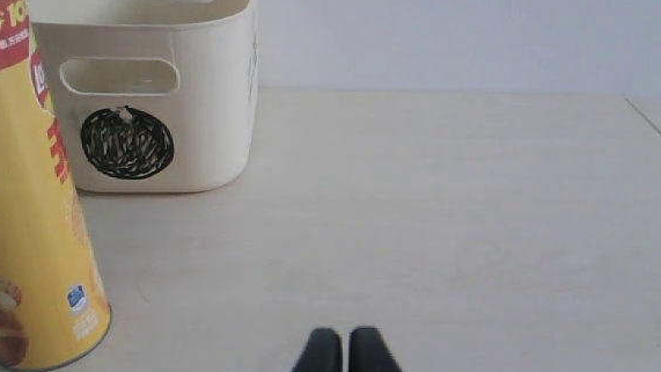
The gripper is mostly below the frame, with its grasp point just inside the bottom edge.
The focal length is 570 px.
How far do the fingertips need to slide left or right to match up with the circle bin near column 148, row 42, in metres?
Left 0.13 metres.
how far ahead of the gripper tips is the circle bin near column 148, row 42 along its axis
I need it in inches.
12 inches.
